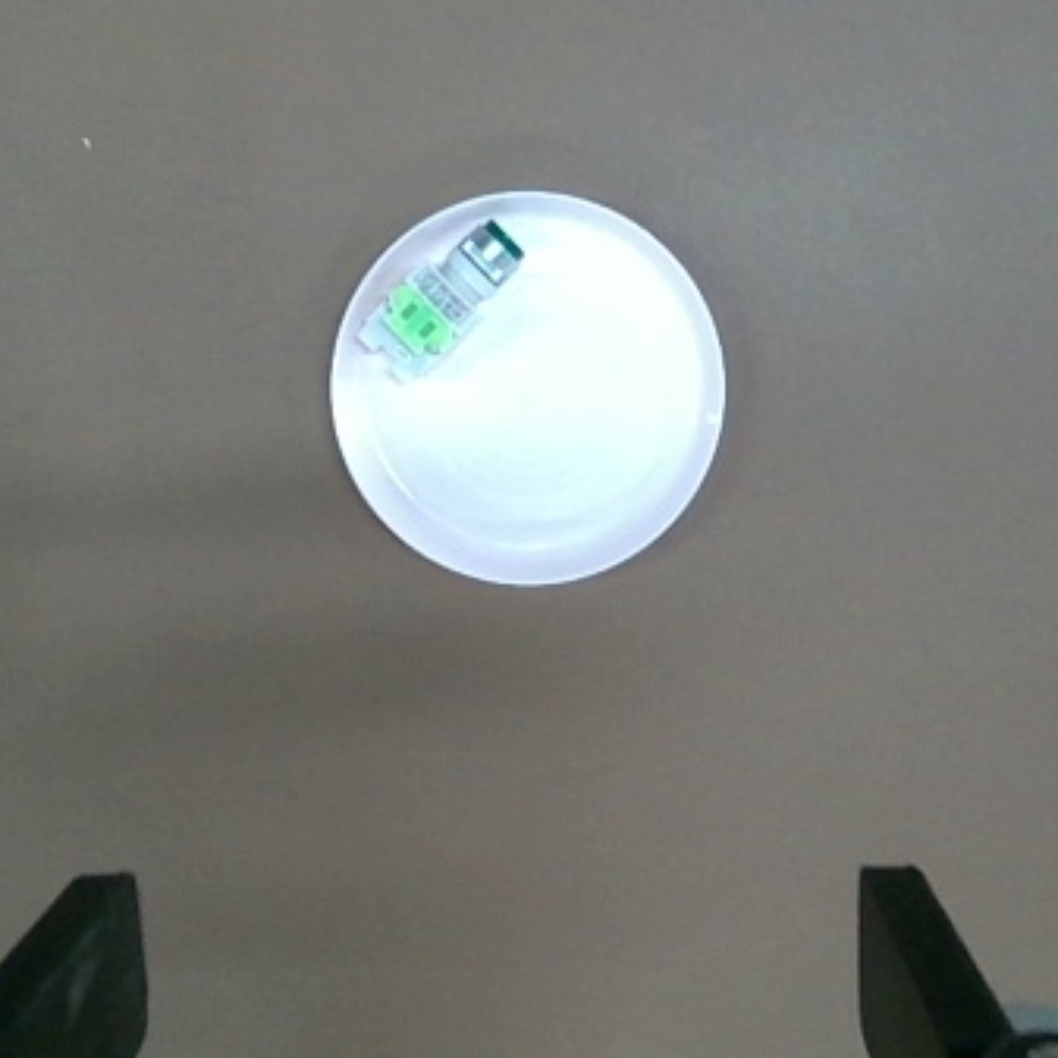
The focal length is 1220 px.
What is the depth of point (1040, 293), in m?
0.579
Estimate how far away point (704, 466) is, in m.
0.573
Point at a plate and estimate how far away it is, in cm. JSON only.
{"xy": [529, 463], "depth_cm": 58.7}
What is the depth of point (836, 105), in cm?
56.9
